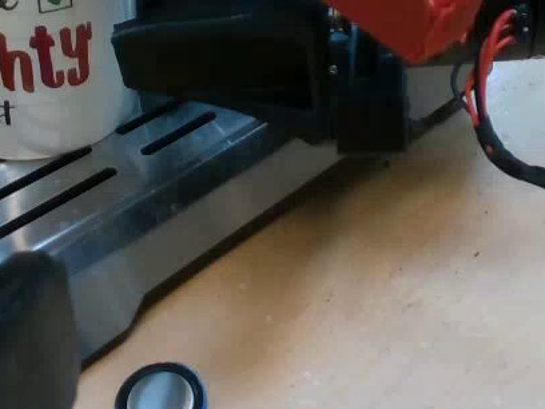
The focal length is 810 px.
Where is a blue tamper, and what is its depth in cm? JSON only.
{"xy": [159, 398], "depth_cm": 22.3}
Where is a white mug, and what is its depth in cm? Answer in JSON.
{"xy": [2, 14], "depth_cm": 25.6}
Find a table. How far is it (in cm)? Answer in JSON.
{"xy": [429, 267], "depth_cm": 35.4}
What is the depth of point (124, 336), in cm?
31.5
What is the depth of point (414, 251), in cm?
35.9
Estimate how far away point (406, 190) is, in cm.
38.8
